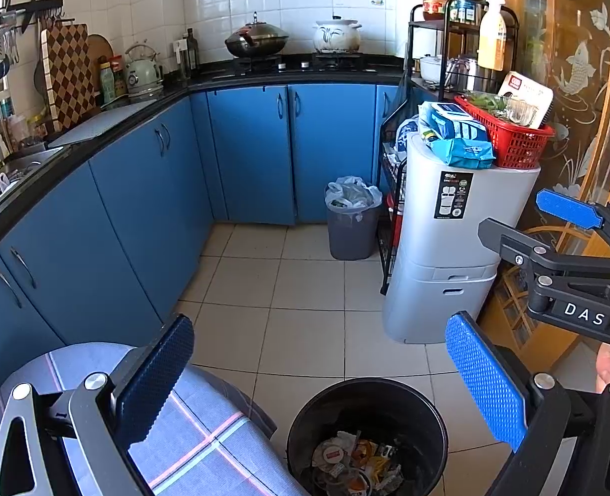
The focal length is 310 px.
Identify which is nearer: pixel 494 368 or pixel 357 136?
pixel 494 368

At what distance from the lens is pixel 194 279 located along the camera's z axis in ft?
4.430

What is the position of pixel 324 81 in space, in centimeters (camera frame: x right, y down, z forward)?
(7.7, -68.4, 113.3)

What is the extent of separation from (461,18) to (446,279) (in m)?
0.767

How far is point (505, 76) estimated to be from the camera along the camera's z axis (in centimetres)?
64.7

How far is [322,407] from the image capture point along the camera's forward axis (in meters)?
0.429

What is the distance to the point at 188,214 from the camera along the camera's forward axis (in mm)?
1299

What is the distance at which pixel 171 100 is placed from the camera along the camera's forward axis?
1055mm

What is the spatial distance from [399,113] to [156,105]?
3.087ft

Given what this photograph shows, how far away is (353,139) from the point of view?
128.2cm

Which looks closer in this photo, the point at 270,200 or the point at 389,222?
the point at 389,222

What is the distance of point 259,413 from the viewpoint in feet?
1.992

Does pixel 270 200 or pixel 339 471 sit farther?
pixel 270 200

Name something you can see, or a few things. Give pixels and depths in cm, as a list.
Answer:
- grey bin [353, 220]: 124.8 cm
- checked blue cloth [221, 472]: 26.6 cm
- tiled floor [305, 302]: 123.7 cm
- red basket [510, 132]: 52.2 cm
- blue cabinets [251, 152]: 135.3 cm

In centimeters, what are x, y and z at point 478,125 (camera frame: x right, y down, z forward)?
(39.0, -27.4, 57.6)

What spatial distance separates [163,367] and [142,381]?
0.042 ft

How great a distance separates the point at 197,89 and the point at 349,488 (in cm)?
147.1

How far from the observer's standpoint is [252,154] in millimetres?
1360
